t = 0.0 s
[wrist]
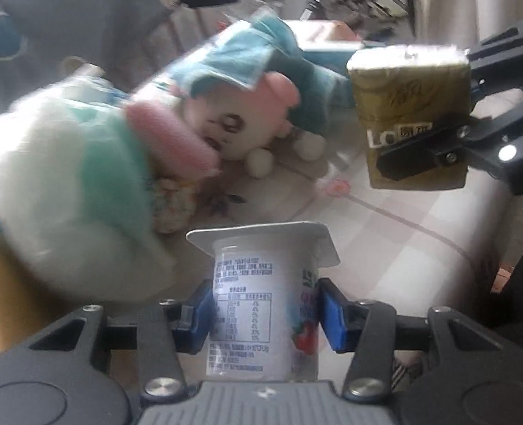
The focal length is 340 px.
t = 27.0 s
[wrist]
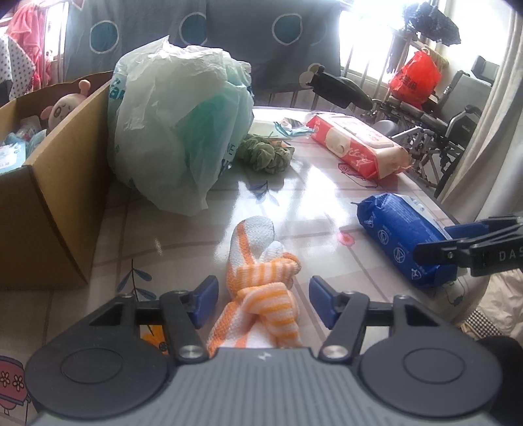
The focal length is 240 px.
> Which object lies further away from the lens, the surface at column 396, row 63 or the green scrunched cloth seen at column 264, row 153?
The surface at column 396, row 63.
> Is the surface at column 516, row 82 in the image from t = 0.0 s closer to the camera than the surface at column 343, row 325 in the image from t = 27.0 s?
Nope.
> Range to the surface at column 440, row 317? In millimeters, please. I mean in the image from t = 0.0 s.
Approx. 86 mm.
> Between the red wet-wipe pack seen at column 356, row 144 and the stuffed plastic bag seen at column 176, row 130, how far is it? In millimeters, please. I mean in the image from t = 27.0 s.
Approx. 322 mm.
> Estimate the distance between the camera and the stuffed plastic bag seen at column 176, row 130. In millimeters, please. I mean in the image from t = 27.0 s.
Approx. 185 mm.
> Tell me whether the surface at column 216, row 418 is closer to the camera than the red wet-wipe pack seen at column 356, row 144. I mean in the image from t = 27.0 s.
Yep.
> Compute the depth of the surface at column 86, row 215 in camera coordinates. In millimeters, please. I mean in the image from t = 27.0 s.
Approx. 174 mm.
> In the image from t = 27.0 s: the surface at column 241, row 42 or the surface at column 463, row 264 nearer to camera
The surface at column 463, row 264.
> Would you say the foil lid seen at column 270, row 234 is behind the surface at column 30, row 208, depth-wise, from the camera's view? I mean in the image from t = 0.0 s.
Nope.
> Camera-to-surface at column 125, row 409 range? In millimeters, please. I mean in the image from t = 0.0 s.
Approx. 53 mm.
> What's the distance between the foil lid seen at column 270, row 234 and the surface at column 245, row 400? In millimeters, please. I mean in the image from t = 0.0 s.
Approx. 76 mm.
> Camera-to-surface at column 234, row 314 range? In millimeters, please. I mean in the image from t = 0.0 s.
Approx. 120 mm.
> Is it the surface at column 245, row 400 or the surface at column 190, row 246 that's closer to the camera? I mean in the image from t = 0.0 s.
The surface at column 245, row 400.
